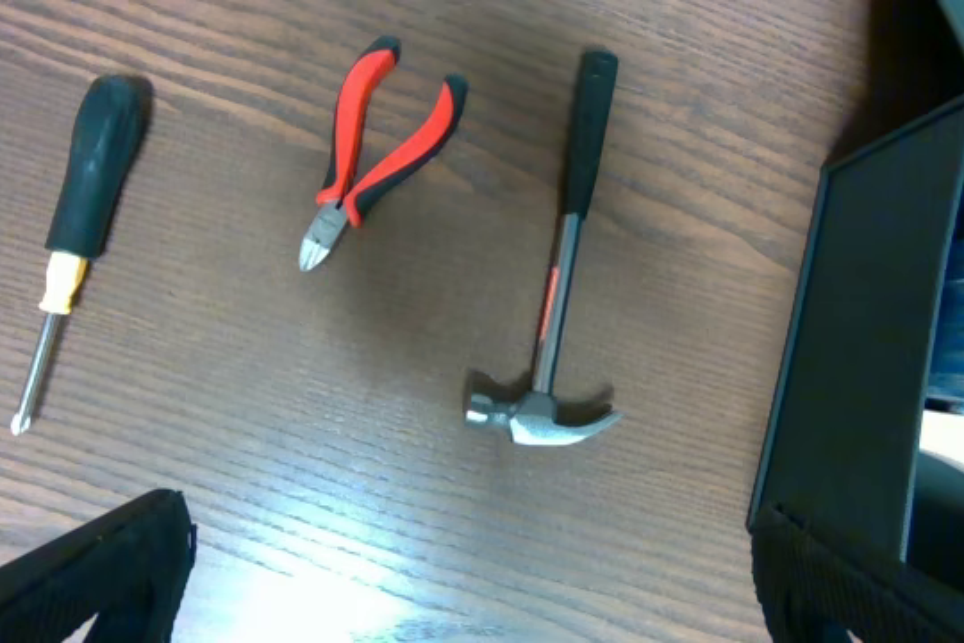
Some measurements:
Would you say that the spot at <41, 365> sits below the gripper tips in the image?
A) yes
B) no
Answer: B) no
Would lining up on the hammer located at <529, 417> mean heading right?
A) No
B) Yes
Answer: B) Yes
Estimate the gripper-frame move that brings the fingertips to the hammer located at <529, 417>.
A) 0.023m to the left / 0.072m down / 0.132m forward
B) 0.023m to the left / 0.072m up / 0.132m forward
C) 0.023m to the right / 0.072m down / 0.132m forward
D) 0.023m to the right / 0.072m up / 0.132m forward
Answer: C) 0.023m to the right / 0.072m down / 0.132m forward
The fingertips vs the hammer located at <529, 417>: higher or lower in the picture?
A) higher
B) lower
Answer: B) lower
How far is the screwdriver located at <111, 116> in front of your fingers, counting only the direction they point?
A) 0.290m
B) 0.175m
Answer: B) 0.175m
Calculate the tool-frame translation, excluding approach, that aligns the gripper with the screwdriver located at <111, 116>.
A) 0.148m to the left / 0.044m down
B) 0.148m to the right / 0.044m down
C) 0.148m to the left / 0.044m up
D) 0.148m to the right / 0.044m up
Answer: C) 0.148m to the left / 0.044m up
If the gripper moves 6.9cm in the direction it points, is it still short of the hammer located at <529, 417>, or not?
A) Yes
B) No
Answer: A) Yes
